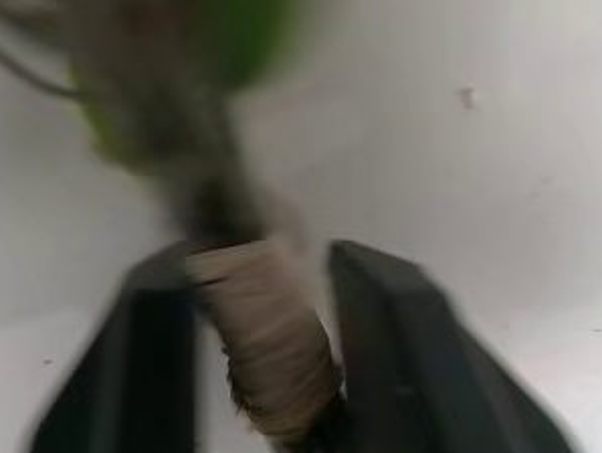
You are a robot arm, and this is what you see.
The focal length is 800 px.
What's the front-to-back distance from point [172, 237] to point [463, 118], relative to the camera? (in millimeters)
21mm
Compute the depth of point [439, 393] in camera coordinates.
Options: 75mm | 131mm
75mm
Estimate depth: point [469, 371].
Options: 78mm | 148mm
78mm
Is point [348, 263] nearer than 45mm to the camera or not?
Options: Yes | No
No
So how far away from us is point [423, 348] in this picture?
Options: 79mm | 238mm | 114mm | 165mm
79mm
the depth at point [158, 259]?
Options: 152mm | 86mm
86mm
